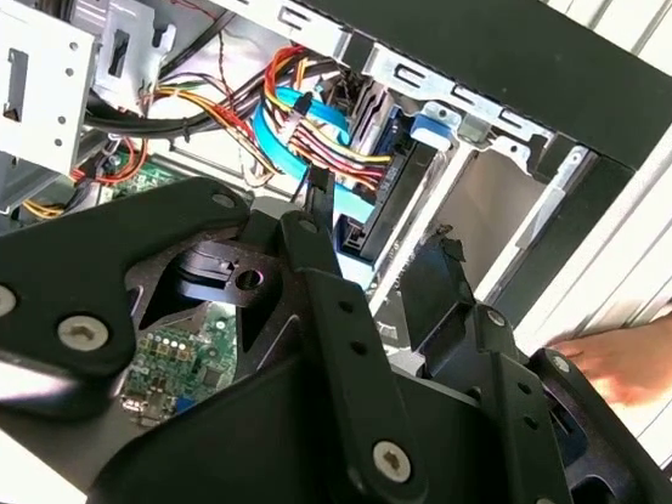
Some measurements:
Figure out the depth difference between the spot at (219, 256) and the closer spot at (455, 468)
2.7 centimeters
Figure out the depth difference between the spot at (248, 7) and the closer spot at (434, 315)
4.4 centimeters
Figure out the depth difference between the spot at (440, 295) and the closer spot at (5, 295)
7.0 centimeters
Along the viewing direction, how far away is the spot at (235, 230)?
10.4 centimeters
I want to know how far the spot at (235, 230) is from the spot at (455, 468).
6.3 centimeters
